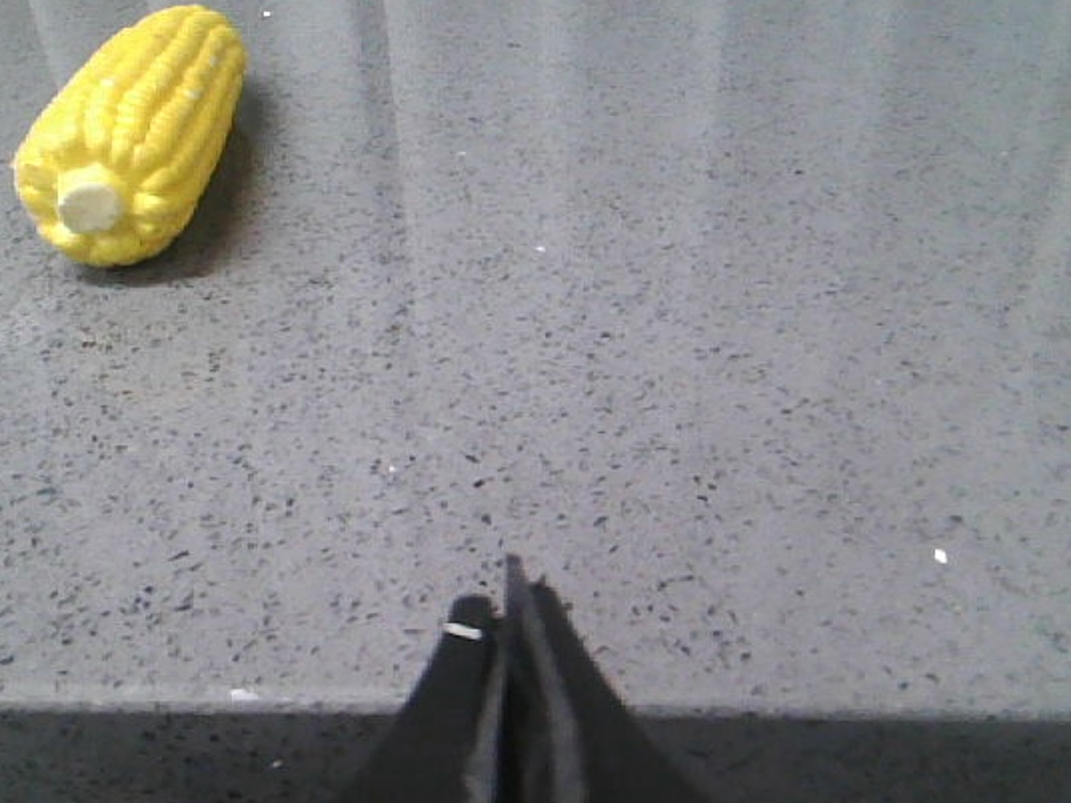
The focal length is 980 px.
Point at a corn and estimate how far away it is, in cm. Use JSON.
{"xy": [132, 132], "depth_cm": 26.9}
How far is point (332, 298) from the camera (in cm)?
27.5
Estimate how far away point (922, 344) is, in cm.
24.8
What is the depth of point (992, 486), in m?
0.205
